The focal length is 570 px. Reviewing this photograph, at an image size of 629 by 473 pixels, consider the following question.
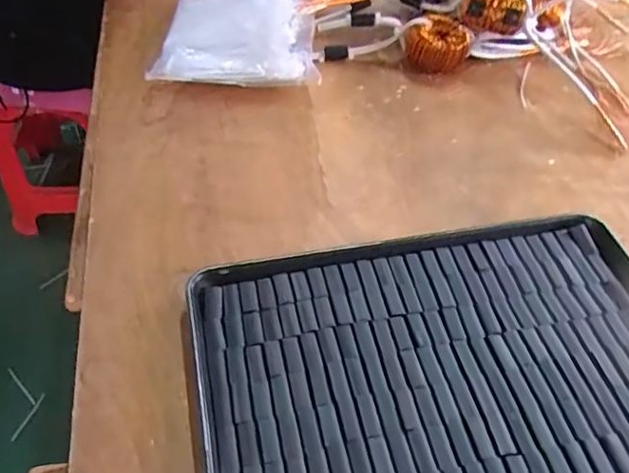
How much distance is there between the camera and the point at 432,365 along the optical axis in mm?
457

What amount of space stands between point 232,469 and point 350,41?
1.871ft

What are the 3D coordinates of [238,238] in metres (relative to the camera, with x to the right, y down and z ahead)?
(-0.075, 0.002, 0.561)

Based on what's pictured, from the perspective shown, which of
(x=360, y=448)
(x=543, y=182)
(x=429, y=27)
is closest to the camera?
(x=360, y=448)

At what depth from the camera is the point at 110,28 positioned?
87.2 centimetres

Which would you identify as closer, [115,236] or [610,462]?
[610,462]

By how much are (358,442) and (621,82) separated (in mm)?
592

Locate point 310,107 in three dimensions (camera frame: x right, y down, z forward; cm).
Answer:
(-0.6, -15.8, 70.5)

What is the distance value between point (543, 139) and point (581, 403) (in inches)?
13.50

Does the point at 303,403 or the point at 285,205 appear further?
the point at 285,205

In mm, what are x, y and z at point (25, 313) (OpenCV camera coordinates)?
(-735, 196, 1423)

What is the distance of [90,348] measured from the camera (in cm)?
47.7

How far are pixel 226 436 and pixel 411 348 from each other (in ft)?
0.531

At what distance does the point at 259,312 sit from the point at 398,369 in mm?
123

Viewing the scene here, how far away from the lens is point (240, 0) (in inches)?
30.89

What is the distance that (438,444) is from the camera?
0.416 meters

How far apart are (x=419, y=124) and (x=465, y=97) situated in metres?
0.082

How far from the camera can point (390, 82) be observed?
2.438 feet

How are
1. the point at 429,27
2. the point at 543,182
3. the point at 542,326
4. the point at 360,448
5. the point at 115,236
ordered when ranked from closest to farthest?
the point at 360,448
the point at 542,326
the point at 115,236
the point at 543,182
the point at 429,27

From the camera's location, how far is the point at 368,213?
0.585 m

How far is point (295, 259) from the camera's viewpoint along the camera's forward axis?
20.35 inches

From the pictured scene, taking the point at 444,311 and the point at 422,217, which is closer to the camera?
the point at 444,311

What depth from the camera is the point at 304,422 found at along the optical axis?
424mm
